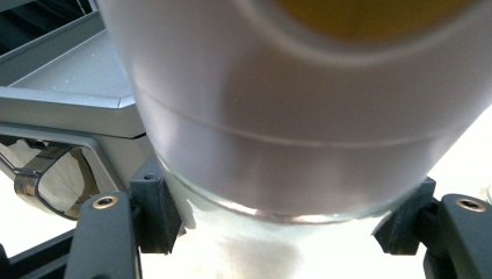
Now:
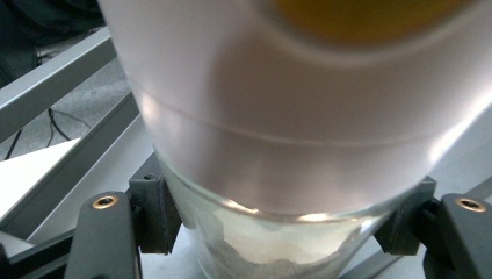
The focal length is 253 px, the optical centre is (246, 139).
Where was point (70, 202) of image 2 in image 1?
[21, 83]
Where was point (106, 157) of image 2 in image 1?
[52, 63]
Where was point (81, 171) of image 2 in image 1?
[31, 67]
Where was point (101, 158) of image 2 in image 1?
[48, 64]
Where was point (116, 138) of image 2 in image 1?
[61, 54]
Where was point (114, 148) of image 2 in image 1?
[59, 58]
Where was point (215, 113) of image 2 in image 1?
moved
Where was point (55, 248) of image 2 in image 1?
on the gripper
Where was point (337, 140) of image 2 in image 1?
moved
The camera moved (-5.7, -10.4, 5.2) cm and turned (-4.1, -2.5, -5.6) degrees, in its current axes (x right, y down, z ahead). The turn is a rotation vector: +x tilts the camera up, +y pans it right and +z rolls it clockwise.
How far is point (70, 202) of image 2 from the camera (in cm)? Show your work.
Same point in image 1: (21, 83)
Lens distortion: small
Corrected for the turn = (21, 83) rotated by (4.1, 2.5, 5.6) degrees = (43, 45)
Shift in y = 45 - 202 = -157 px
Pixels from centre = 45 - 139 = -94 px
Depth = (focal length · move down - pixels from centre · move ahead) / shift = (253 · (-10.4) - (-94) · 5.2) / (-157) = (-2631.2 - (-488.8)) / (-157) = -2142.4 / (-157) = 13.6 cm
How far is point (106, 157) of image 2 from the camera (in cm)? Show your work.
Same point in image 1: (52, 63)
Lens distortion: small
Corrected for the turn = (52, 63) rotated by (4.1, 2.5, 5.6) degrees = (73, 27)
Shift in y = 27 - 157 = -130 px
Pixels from centre = 27 - 139 = -112 px
Depth = (focal length · move down - pixels from centre · move ahead) / shift = (253 · (-10.4) - (-112) · 5.2) / (-130) = (-2631.2 - (-582.4)) / (-130) = -2048.8 / (-130) = 15.8 cm
